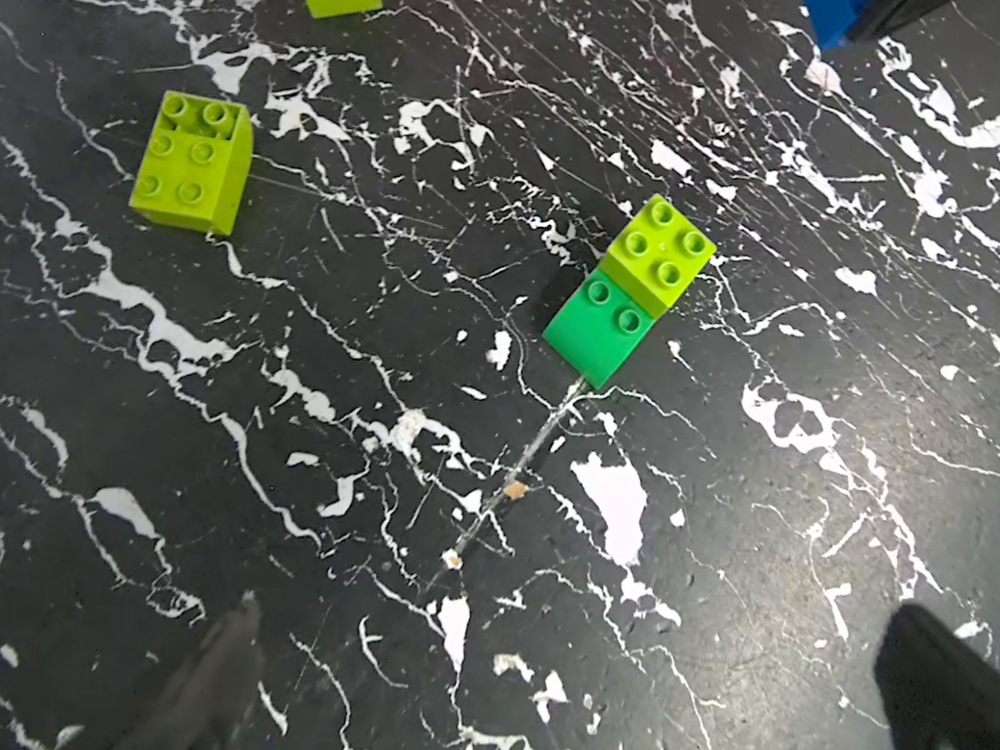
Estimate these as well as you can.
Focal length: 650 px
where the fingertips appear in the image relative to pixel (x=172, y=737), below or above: above
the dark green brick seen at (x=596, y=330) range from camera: 25.7 cm
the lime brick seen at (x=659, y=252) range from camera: 24.6 cm
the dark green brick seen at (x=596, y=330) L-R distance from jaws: 1.0 cm right
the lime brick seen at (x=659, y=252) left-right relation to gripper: right
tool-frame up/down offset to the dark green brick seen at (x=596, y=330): 4.5 cm down
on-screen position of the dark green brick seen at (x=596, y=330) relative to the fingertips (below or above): above
